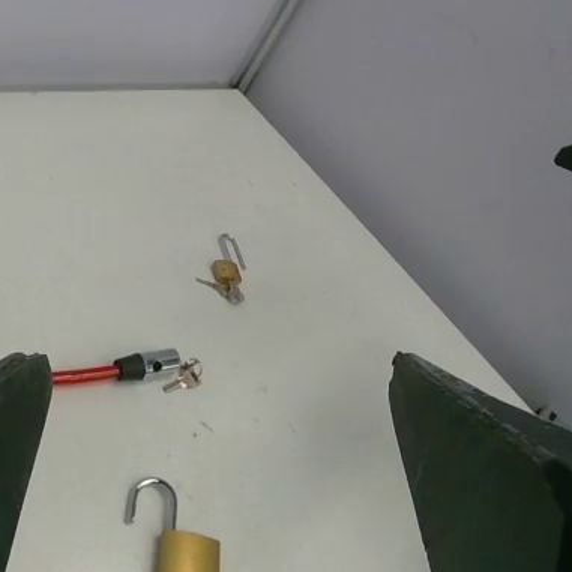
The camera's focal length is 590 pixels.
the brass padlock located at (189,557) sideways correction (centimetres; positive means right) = -2.0
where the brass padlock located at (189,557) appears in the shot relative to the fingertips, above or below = below
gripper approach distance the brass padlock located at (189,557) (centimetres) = 4.7
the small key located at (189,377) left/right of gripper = left
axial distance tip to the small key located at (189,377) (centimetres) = 21.7
